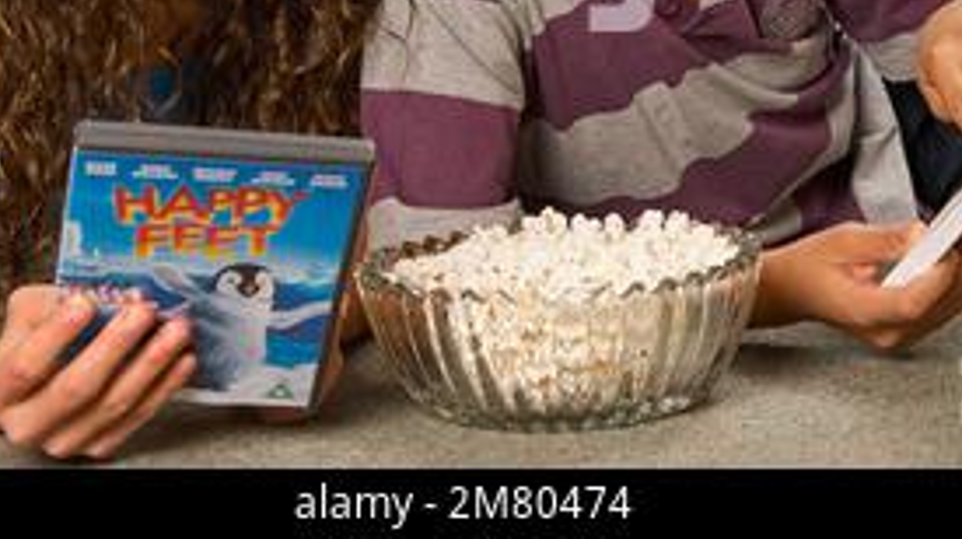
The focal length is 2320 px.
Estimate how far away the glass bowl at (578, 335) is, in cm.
117.5
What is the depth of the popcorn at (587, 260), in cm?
122.2
